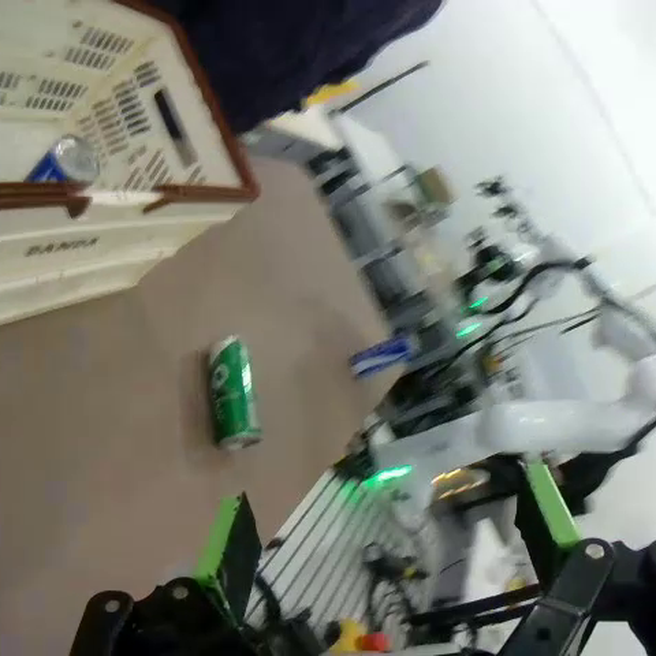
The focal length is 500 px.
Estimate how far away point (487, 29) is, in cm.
292.6
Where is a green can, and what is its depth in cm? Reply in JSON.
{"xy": [231, 390], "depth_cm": 60.6}
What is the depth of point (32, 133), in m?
0.464
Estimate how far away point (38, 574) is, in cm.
31.8
